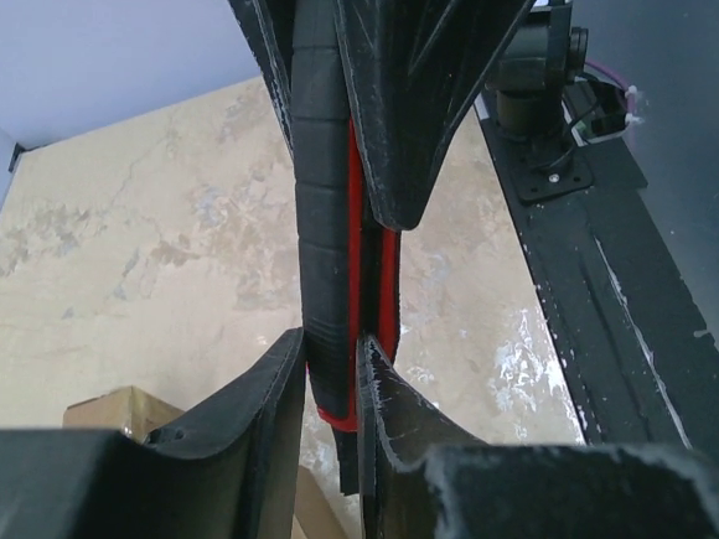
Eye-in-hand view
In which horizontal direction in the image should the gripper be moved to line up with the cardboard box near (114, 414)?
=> Left.
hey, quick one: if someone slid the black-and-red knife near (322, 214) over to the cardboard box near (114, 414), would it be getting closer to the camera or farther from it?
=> Farther.
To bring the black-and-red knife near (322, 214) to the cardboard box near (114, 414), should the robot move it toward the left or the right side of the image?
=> Left.
